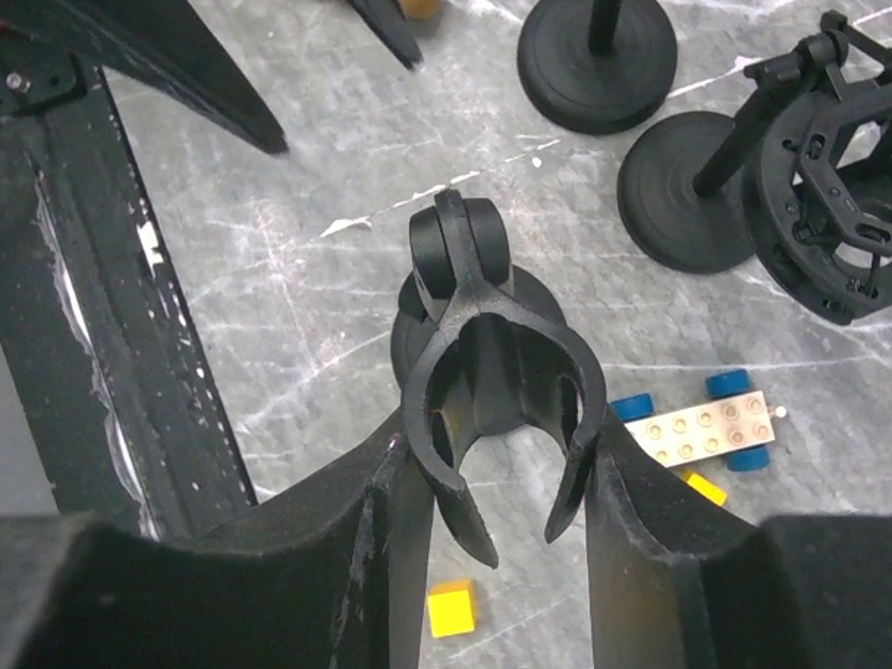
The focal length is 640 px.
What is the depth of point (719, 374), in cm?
42.3
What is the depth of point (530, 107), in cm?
44.0
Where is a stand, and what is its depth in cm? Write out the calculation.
Pixel: (596, 47)
Edge pixels: (518, 58), (677, 58)
Size in pixels = 677 − 518 = 159 px
True size ≈ 10.7 cm
Depth = focal length × true size ÷ size in pixels = 640 × 10.7 ÷ 159 = 43.1 cm
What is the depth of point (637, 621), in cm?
6.2
